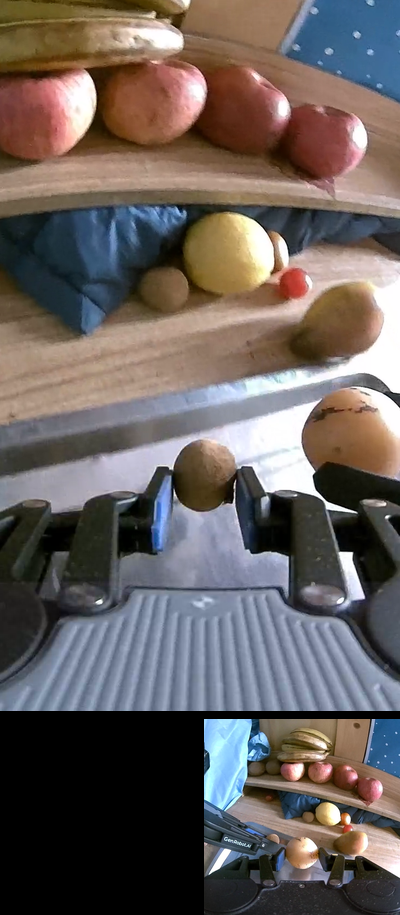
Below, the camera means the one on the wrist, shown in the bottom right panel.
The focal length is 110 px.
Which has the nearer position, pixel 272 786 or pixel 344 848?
pixel 344 848

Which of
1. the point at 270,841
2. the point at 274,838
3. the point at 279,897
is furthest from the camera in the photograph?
the point at 274,838

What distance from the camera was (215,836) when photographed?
88mm

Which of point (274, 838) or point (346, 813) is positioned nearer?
point (274, 838)

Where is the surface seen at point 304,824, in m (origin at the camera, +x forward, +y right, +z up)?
(0.286, 0.005, -0.019)

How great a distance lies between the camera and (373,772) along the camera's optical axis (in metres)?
0.266

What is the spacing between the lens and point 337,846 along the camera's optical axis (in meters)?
0.226

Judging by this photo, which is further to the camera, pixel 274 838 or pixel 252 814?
pixel 252 814

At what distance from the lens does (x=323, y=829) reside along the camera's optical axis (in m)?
0.277

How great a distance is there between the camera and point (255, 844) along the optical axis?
137 millimetres

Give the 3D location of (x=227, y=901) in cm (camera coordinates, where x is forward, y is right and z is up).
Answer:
(3.2, -3.4, -3.8)

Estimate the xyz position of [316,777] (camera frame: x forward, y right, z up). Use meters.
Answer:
(0.275, 0.036, 0.100)

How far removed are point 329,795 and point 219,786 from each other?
319mm

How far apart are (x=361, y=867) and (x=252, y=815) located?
30.6 cm

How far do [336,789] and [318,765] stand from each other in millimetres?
78

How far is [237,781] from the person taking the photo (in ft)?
0.967

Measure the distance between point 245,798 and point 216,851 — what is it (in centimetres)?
21.4

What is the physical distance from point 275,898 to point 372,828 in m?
0.320

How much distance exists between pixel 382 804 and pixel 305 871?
25.9 cm

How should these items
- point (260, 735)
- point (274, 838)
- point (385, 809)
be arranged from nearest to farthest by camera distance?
point (274, 838), point (385, 809), point (260, 735)

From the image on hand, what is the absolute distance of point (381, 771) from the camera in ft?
0.830

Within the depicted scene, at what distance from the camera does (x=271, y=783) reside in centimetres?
30.3

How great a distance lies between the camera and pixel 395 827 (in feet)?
0.862
